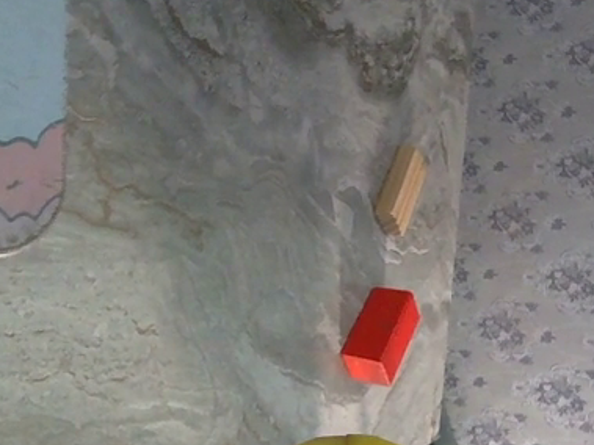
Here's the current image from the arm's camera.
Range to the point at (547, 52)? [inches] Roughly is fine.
Estimated at 25 inches.
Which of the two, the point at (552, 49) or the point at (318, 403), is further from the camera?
Probably the point at (552, 49).
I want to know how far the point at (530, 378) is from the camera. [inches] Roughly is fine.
It's about 24 inches away.
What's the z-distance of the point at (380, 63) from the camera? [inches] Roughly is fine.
It's 16 inches away.
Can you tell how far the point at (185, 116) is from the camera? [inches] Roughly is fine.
The point at (185, 116) sits about 10 inches away.
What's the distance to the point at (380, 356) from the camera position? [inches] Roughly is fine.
The depth is 15 inches.
